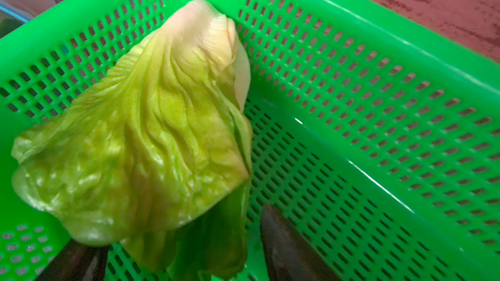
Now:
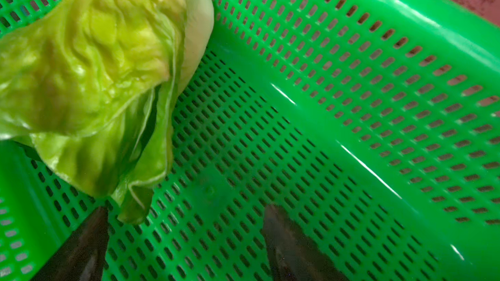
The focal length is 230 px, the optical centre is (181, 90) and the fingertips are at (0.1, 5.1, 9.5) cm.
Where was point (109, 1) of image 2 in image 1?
[171, 77]
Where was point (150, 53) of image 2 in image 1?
[222, 142]
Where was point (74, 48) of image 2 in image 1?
[149, 132]
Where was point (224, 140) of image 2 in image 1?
[269, 192]
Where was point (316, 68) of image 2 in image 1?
[348, 111]
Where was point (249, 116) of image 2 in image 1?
[291, 165]
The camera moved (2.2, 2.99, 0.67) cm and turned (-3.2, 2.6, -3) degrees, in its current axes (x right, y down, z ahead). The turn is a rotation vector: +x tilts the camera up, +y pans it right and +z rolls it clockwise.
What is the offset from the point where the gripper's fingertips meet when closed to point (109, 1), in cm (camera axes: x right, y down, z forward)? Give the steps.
Match in image 1: (171, 77)
Lens distortion: small
Without the rotation = (171, 77) rotated by (3.2, -2.6, 3) degrees = (161, 63)
Shift in y = 63 - 1 = 62 px
Pixels from centre = 63 - 90 = -27 px
Depth = (focal length * move down - pixels from centre * move ahead) / shift = (230 * 2.99 - (-27) * 0.67) / 62 = (687.7 - (-18.09)) / 62 = 705.79 / 62 = 11.4 cm
Right of the camera ≈ -3.6 cm
Down from the camera ≈ -4.1 cm
From the fingertips = (right, down, depth) - fingertips = (-3.6, -4.1, 11.4) - (0.1, 5.1, 9.5) = (-3.7, -9.2, 1.9) cm
If I closed now, would that point be between the fingertips? no
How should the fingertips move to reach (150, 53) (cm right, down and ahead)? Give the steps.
Match in image 1: (222, 142)
Lens distortion: small, but non-square pixels can throw off triangulation
Depth by eye ≈ 9.2 cm
Right of the camera = (x - centre x) * depth / focal length = (150 - 181) * 9.2 / 230 = -1.2 cm
Down from the camera = (y - centre y) * depth / focal length = (53 - 90) * 9.2 / 230 = -1.5 cm
From the fingertips = (right, down, depth) - fingertips = (-1.2, -1.5, 9.2) - (0.1, 5.1, 9.5) = (-1.3, -6.6, -0.3) cm
If I closed now, would that point be between the fingertips? no
